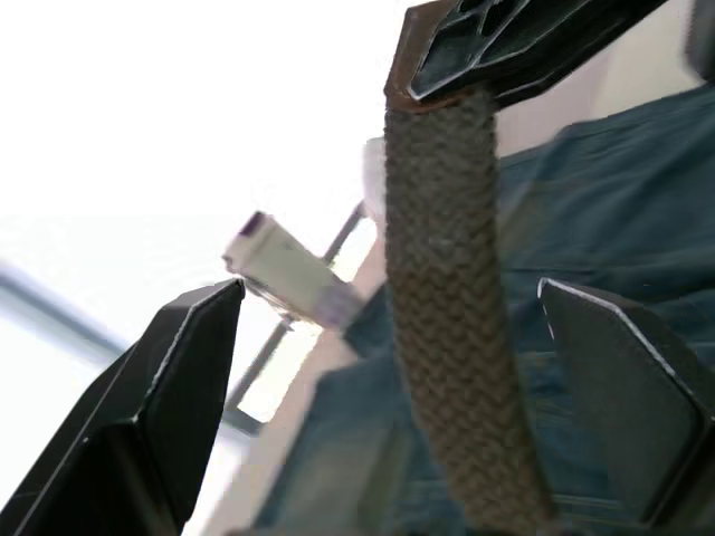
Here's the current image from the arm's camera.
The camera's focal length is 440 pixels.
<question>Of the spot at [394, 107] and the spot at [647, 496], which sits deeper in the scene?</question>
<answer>the spot at [394, 107]</answer>
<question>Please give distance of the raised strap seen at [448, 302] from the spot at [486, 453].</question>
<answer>38 mm</answer>
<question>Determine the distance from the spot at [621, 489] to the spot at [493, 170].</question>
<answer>73 mm</answer>
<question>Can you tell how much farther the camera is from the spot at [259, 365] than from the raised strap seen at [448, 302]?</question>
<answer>670 mm</answer>
